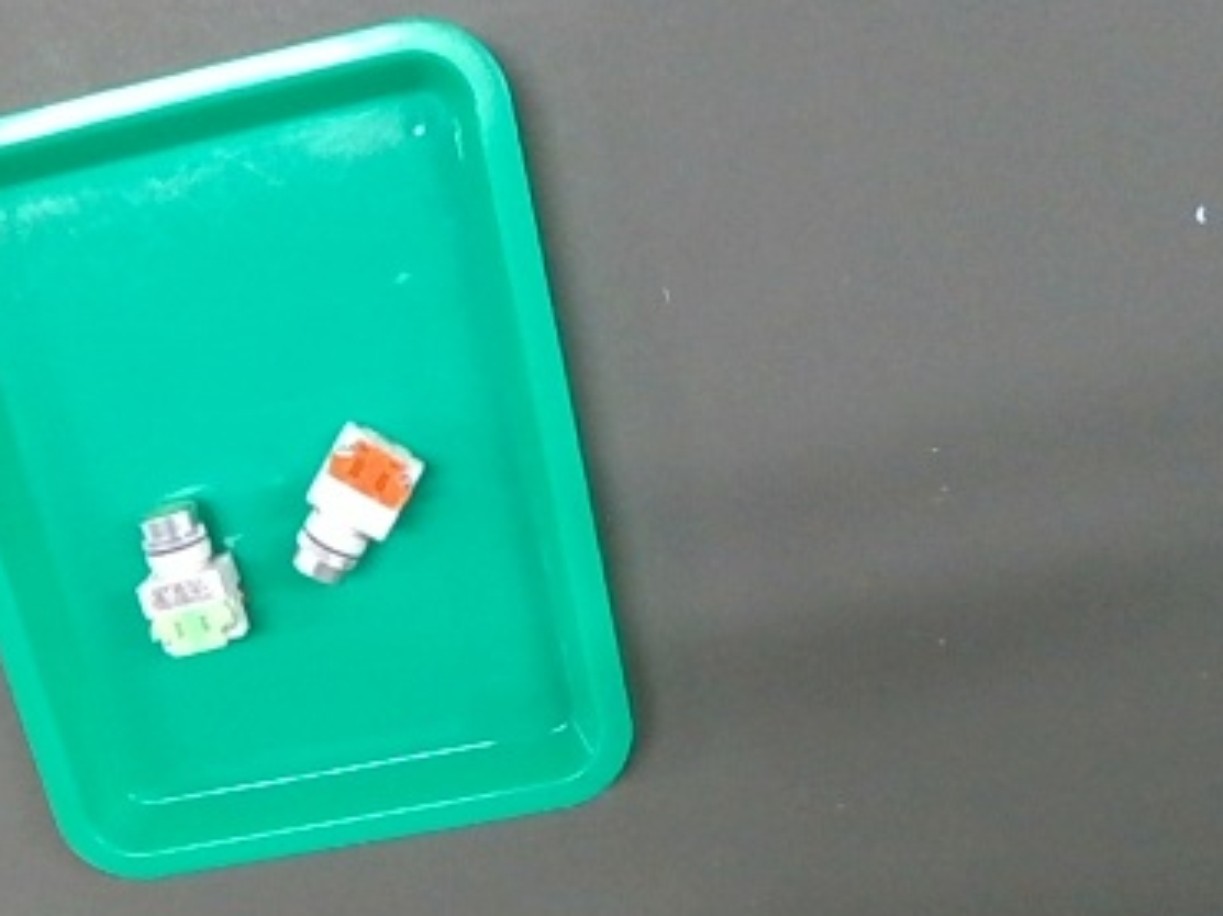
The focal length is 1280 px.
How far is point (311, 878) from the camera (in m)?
0.610
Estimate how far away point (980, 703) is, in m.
0.569
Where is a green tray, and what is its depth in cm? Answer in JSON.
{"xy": [149, 285], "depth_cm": 53.6}
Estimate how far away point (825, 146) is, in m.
0.508
